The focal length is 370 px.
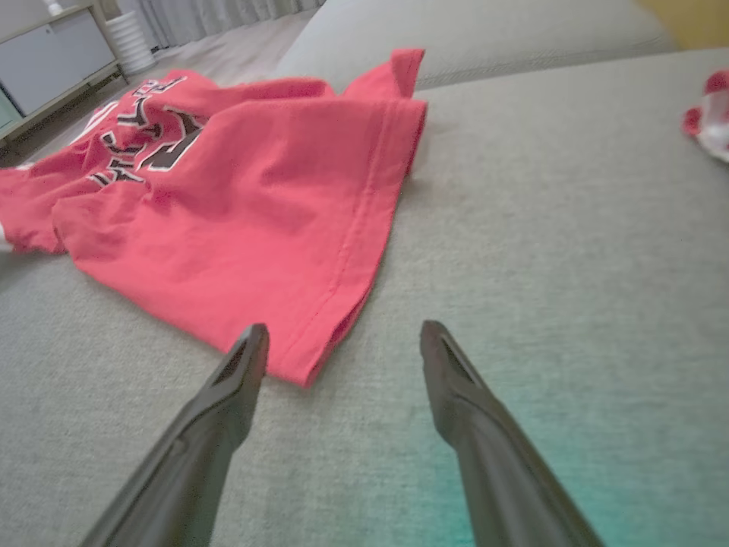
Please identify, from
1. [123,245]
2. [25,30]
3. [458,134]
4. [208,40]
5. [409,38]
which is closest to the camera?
[123,245]

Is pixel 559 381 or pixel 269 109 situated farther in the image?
pixel 269 109

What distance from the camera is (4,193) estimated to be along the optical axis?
0.259 meters

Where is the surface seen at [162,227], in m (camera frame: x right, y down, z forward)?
(-0.119, -0.027, 0.214)

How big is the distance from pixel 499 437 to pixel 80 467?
155 millimetres

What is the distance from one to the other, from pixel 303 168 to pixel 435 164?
7.9cm

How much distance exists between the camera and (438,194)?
200 mm

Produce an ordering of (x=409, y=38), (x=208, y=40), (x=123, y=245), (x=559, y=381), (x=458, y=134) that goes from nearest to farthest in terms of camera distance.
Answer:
(x=559, y=381) → (x=123, y=245) → (x=458, y=134) → (x=409, y=38) → (x=208, y=40)

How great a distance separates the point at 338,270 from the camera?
163 mm

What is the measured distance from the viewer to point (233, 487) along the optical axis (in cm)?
11.8

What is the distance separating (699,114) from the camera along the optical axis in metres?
0.202

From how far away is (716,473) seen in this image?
0.102 m

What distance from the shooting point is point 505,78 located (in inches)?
12.54

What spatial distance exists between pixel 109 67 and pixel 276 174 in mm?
2962

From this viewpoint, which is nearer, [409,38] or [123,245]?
[123,245]

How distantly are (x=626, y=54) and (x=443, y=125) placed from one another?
0.356m

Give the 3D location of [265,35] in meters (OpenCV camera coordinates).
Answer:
(-0.692, -1.651, 2.664)

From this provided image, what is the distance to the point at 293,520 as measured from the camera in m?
0.110

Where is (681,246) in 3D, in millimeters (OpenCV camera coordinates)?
(123, -10, 153)

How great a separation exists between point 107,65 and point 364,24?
100.45 inches

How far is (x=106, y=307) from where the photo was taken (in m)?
0.184

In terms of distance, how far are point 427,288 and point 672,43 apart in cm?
53.5

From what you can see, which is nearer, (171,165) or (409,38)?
(171,165)
